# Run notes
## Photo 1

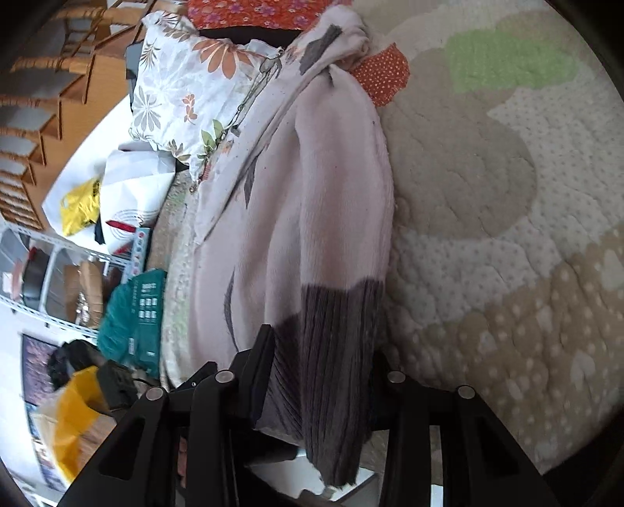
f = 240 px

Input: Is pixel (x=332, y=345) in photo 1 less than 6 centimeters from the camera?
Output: No.
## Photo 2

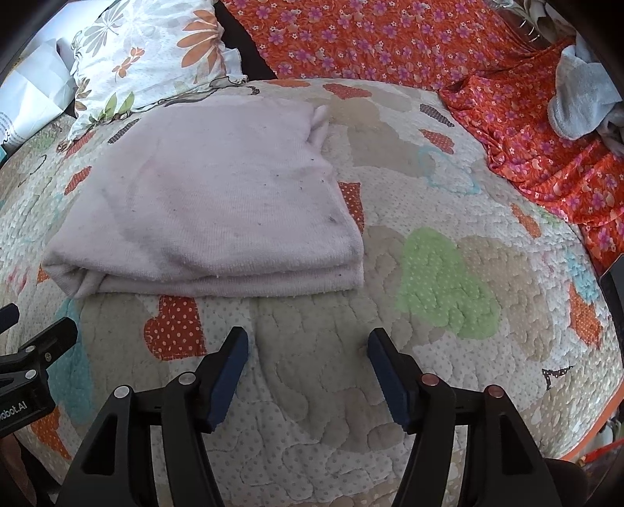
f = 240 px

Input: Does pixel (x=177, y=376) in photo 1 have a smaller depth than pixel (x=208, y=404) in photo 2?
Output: No.
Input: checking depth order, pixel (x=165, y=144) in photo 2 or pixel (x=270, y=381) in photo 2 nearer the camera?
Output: Pixel (x=270, y=381) in photo 2.
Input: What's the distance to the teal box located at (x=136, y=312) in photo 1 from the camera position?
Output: Roughly 63.2 centimeters.
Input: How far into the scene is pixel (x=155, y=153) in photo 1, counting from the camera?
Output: Roughly 71.4 centimeters.
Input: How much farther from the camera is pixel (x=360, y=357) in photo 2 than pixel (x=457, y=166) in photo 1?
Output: 3.2 centimeters.
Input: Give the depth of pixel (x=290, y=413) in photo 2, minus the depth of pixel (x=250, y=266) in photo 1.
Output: -7.3 centimeters.
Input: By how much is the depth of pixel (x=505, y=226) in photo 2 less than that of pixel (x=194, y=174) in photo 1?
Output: 39.6 centimeters.
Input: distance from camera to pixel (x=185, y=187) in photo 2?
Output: Roughly 12.6 centimeters.
